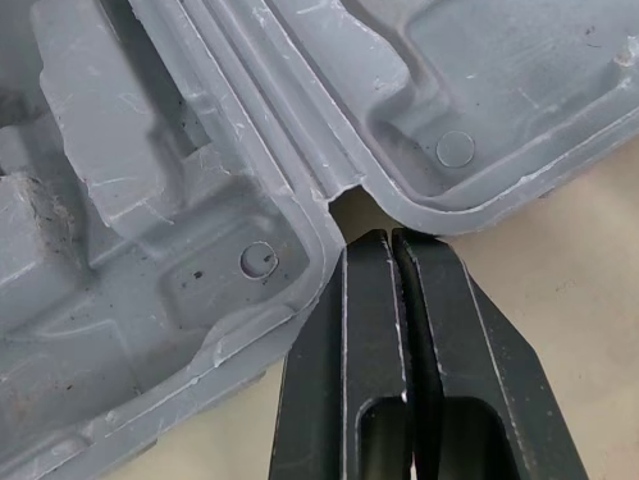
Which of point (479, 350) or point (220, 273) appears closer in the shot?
point (479, 350)

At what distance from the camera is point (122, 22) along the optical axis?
121mm

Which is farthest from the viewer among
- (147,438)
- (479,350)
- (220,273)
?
(220,273)

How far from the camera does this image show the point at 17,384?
0.112 metres

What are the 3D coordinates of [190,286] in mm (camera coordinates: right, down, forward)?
(-28, 10, 109)

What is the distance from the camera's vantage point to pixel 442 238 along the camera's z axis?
0.096 metres

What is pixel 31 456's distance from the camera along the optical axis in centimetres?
9.2

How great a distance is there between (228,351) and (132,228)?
0.036 metres

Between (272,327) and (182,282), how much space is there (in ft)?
0.108

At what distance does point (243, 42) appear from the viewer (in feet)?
0.340

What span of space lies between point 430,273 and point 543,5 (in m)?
0.066

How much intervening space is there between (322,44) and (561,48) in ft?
0.162

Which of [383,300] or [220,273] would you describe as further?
[220,273]

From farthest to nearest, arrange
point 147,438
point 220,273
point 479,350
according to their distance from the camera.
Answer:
1. point 220,273
2. point 147,438
3. point 479,350

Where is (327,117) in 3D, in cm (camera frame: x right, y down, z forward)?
(0.1, -2.3, 9.4)

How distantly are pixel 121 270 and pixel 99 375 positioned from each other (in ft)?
0.074

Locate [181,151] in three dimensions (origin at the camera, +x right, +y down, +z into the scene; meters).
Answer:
(-0.030, -0.019, 0.109)

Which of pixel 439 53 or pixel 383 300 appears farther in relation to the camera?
pixel 439 53

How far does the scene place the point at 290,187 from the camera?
91 millimetres

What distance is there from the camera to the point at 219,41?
10.3 cm

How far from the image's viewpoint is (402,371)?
0.199 ft

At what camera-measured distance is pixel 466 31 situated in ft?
0.342
